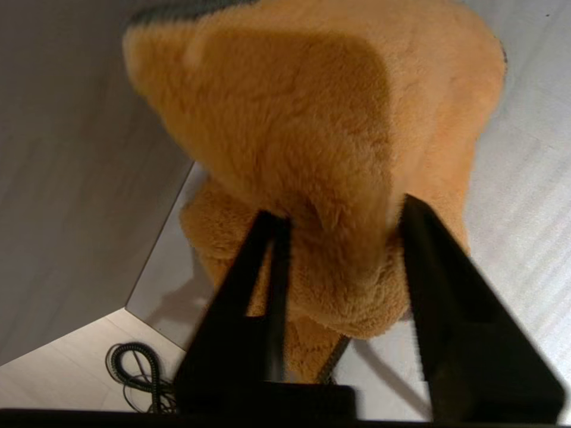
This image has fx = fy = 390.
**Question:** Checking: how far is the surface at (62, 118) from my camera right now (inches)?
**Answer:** 5.6 in.

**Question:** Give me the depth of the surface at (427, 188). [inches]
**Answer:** 5.2 in.

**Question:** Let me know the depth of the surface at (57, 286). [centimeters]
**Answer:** 19.0 cm.

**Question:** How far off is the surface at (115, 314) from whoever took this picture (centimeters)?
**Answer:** 25.6 cm.

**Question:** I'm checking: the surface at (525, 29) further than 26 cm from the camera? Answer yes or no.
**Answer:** No.

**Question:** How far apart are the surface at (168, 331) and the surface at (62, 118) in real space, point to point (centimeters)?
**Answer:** 15.2 cm.

